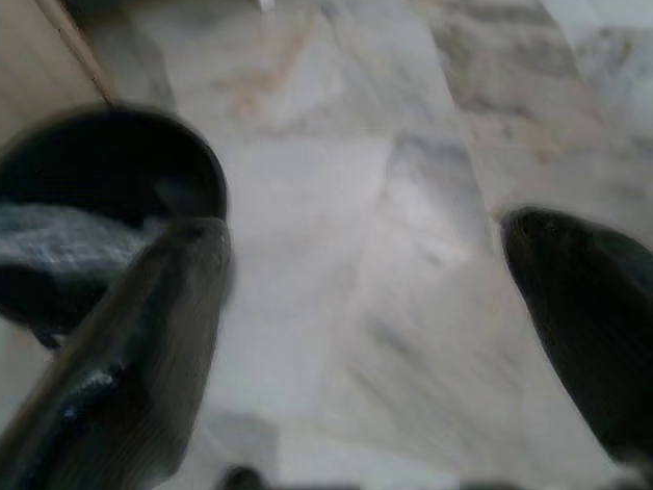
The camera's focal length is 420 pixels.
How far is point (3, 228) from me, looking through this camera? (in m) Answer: 0.486 metres
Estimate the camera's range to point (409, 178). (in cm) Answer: 84.7 centimetres
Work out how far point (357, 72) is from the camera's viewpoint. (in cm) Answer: 91.7 centimetres
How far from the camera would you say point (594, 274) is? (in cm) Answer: 7.0 centimetres
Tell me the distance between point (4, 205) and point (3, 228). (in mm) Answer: 30 millimetres
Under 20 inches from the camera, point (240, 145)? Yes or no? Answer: no
